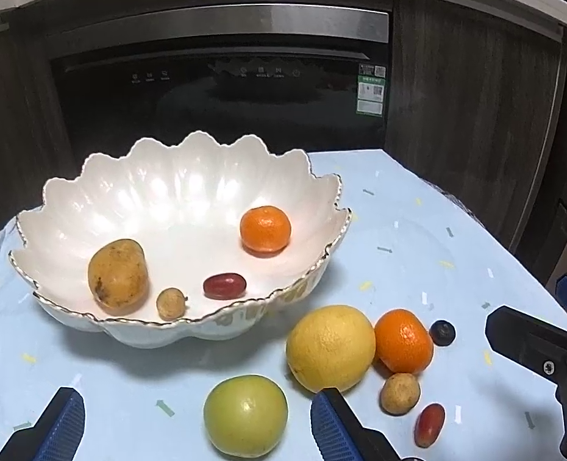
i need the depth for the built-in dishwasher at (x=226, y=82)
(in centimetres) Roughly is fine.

Depth: 57 cm.

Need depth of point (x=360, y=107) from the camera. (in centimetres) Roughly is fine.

About 58 cm.

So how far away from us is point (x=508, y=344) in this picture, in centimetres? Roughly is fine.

Looks like 13 cm.

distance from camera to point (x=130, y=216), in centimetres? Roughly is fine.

Its depth is about 36 cm.

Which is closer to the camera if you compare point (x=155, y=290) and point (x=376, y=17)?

Point (x=155, y=290) is closest.

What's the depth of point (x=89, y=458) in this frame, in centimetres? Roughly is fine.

Depth: 17 cm.

